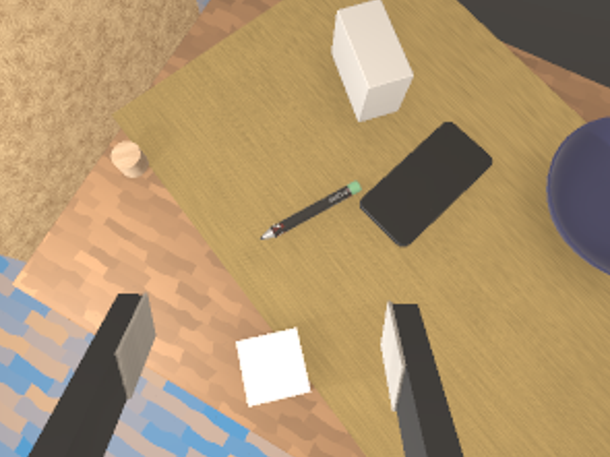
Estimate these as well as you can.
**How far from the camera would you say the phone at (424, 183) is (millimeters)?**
About 514 mm.

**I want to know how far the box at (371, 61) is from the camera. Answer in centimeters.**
Looks like 47.2 cm.

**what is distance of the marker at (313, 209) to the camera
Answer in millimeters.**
Maybe 498 mm.

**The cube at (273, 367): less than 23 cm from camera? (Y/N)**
N

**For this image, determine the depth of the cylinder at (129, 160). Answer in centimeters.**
The camera is 49.1 cm from the cylinder at (129, 160).

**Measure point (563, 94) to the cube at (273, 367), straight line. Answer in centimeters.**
I get 47.0 cm.

